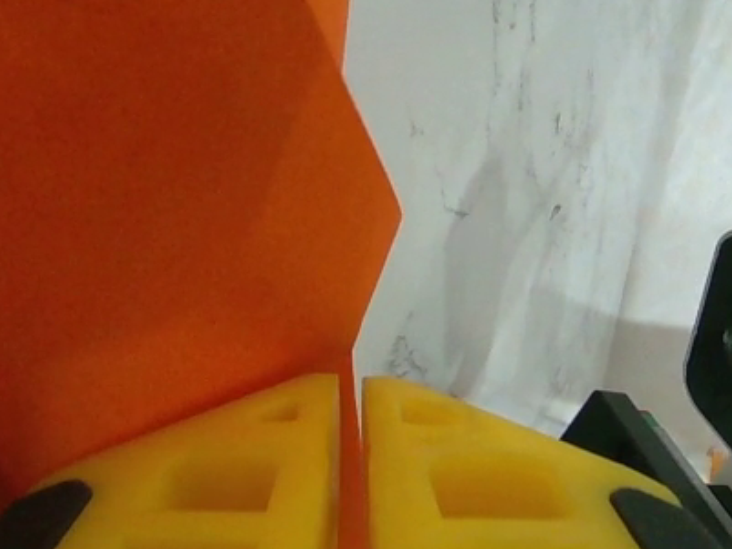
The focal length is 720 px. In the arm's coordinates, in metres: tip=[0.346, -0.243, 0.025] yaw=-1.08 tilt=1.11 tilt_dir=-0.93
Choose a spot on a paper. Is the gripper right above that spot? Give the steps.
Paper: at (73, 84)
Where the gripper would land: (259, 381)
Gap right in the image ≈ -0.026 m
Gap up in the image ≈ 0.048 m
Image right, in the arm's axes = (cos(yaw), sin(yaw)) = (cos(-1.08), sin(-1.08)) = (0.471, -0.882)
Image up, in the arm's axes = (-sin(yaw), cos(yaw)) = (0.882, 0.471)
Move = gap right * image right + gap up * image up = -0.026 * (0.471, -0.882) + 0.048 * (0.882, 0.471) = (0.030, 0.046) m
Goal = tip + move = (0.346, -0.243) + (0.030, 0.046) = (0.376, -0.197) m
Distance to move = sqrt(0.030^2 + 0.046^2) = 0.055 m
Lined up (within 0.02 m)? 0.055 >= 0.02, so no
